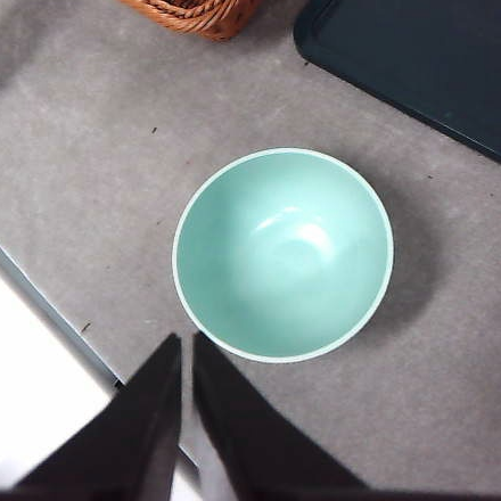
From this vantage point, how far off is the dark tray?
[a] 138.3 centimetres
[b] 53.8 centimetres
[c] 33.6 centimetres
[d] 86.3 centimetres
[c] 33.6 centimetres

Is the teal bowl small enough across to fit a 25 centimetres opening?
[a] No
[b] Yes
[b] Yes

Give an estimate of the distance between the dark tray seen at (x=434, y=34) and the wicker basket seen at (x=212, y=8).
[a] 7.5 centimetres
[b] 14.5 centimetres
[b] 14.5 centimetres

